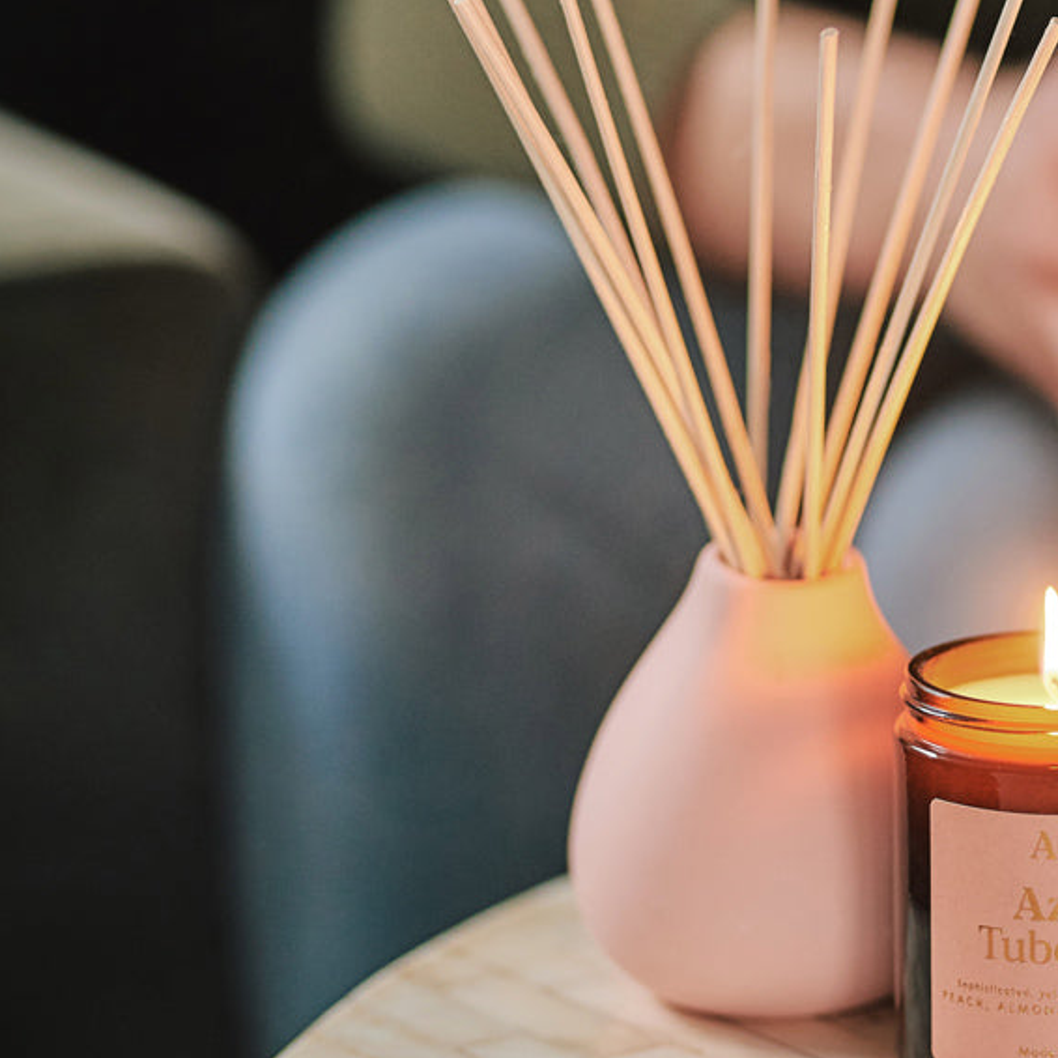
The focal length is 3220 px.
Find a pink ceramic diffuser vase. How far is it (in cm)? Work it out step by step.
Pixel: (750, 800)
Edge pixels: (724, 1014), (776, 580)
Span in pixels = √((776 - 724)² + (1014 - 580)²) = 437 px
Real span ≈ 9.5 cm
Depth = focal length · real span / span in pixels = 3220 · 9.5 / 437 = 70.0 cm
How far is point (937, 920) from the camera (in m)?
0.660
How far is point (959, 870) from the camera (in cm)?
65.5
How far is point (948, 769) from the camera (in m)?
0.655
